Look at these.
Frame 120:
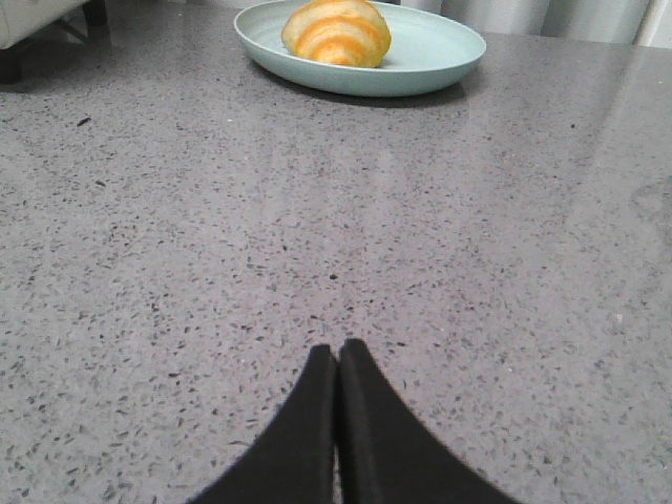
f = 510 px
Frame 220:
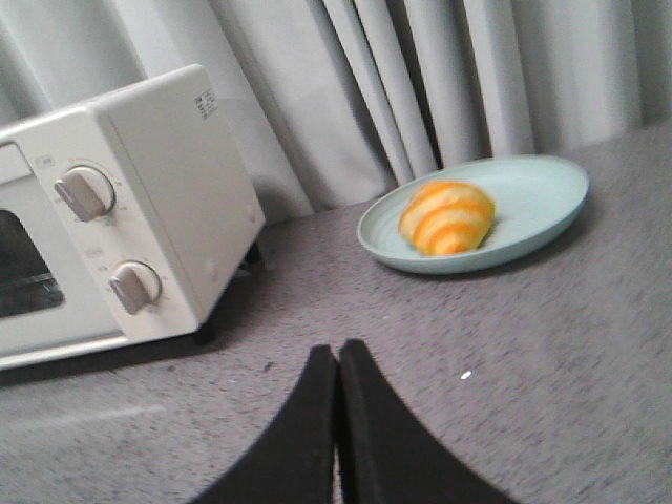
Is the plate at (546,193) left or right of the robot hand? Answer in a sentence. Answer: To reach the plate at (546,193), the hand has to go right.
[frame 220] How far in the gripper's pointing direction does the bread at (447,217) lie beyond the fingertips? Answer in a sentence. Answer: Moving straight along its axis, the tool tip reaches the level of the bread at (447,217) after 0.305 m.
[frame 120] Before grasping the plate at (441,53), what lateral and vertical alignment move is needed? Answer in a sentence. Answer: To aim the arm at the plate at (441,53), jog it 0.093 m to the right and 0.066 m up.
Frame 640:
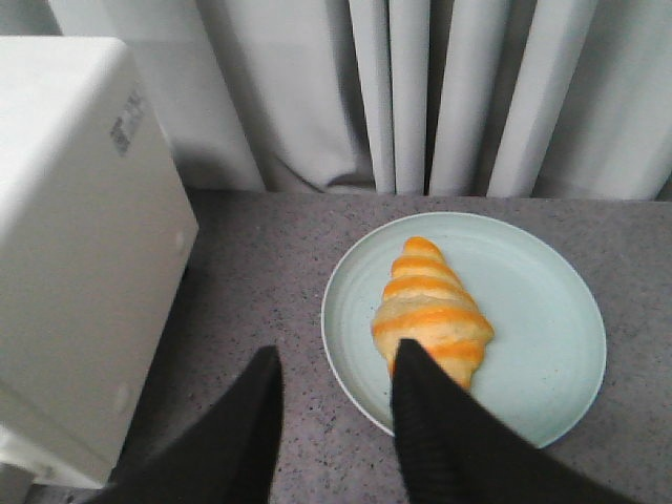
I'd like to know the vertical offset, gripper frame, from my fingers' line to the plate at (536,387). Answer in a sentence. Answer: To bring the jaws onto the plate at (536,387) vertically in the wrist view, the gripper should travel 0.154 m down.
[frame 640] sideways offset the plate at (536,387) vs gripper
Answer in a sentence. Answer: Seen from the wrist camera, the plate at (536,387) is offset from the fingertips by 0.140 m to the right.
